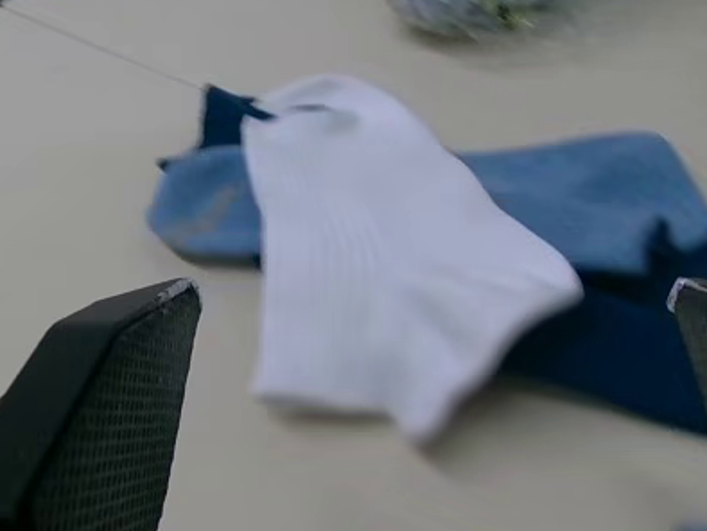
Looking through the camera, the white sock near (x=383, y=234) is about 9 inches away.
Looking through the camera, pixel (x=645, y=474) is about 7 inches away.
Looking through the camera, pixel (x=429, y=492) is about 7 inches away.
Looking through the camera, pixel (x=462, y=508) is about 7 inches away.
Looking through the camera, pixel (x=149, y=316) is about 3 inches away.
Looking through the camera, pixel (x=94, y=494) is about 3 inches away.
